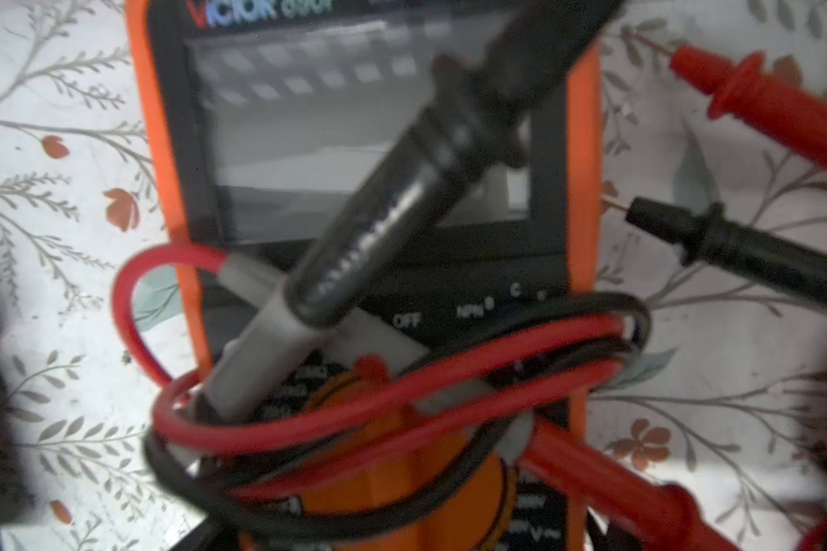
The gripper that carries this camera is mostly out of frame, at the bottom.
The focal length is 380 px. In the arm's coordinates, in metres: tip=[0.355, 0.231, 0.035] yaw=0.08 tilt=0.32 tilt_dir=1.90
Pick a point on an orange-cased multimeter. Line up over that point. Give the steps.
Orange-cased multimeter: at (285, 82)
Where the gripper would land: (439, 524)
Offset right in the image ~ -0.026 m
Offset up in the image ~ 0.091 m
Image right, in the arm's axes = (cos(yaw), sin(yaw)) = (cos(0.08), sin(0.08)) = (0.997, 0.080)
Image up, in the arm's axes = (-sin(yaw), cos(yaw)) = (-0.080, 0.997)
Move = offset right * image right + offset up * image up = -0.026 * (0.997, 0.080) + 0.091 * (-0.080, 0.997) = (-0.033, 0.089) m
Target = tip + move = (0.355, 0.231) + (-0.033, 0.089) = (0.322, 0.320) m
Length of the move = sqrt((-0.033)**2 + 0.089**2) = 0.095 m
Lined up already (within 0.02 m)? 0.095 >= 0.02, so no
